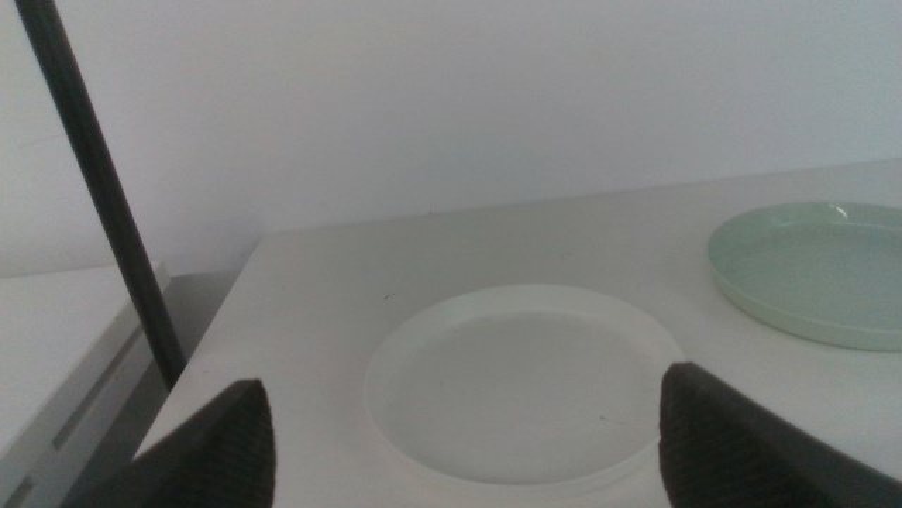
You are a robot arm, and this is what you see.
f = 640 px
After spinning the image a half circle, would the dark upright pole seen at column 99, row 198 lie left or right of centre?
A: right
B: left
A
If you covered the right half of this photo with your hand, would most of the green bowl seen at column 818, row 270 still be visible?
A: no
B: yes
A
